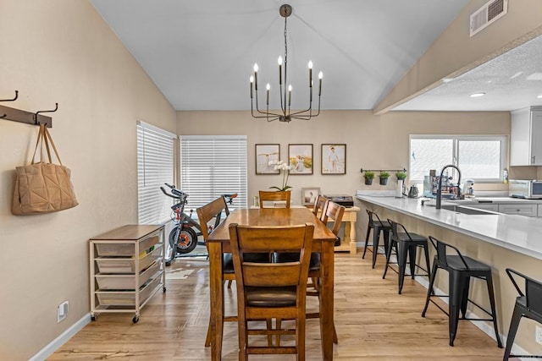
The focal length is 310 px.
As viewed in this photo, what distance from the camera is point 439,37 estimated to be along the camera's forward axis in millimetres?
3201

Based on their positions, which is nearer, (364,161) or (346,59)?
(346,59)

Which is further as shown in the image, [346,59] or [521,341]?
[346,59]

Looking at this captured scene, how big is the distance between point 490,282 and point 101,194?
326 cm

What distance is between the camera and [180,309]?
2.96 m

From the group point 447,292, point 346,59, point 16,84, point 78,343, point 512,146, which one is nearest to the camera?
point 16,84

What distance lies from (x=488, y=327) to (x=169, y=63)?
4164mm

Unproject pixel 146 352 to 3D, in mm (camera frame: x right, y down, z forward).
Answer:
(-901, 1255, 2281)

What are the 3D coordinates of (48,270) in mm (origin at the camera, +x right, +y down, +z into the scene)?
(-1569, 633, 2217)

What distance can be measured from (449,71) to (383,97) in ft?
5.49

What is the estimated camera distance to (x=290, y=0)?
291 centimetres

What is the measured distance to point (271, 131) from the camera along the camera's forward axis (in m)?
5.13

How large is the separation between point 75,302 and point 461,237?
11.0 feet

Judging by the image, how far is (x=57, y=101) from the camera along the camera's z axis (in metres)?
2.32

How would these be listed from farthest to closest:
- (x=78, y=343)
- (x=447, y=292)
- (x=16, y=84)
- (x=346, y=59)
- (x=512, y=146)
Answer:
(x=512, y=146) > (x=346, y=59) > (x=447, y=292) > (x=78, y=343) > (x=16, y=84)

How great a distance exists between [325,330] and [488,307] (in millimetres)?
1438

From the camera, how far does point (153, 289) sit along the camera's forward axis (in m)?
3.17

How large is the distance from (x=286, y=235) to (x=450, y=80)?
2750 mm

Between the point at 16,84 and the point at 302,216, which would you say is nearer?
the point at 16,84

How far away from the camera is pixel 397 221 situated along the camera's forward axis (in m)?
4.28

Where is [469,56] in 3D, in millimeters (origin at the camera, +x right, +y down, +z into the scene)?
(1740, -1091, 2752)

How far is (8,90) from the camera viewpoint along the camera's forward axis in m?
1.89

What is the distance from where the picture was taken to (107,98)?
9.94 ft
